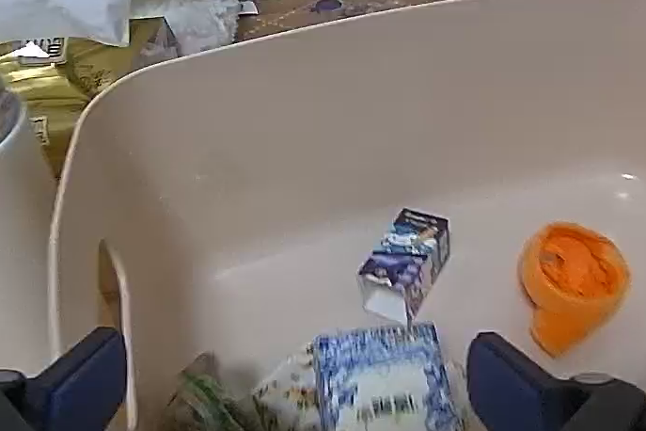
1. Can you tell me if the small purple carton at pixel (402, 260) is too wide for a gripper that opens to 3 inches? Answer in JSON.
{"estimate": false}
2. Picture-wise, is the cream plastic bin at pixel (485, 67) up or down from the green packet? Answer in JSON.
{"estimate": "up"}
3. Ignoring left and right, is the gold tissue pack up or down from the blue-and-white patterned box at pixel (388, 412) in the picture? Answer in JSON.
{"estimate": "up"}
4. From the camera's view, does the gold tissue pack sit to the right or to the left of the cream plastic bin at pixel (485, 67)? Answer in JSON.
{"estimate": "left"}
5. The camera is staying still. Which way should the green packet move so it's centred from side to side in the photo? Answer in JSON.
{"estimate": "right"}
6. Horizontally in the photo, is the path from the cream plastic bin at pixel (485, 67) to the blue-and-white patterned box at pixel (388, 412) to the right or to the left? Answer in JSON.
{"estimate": "left"}
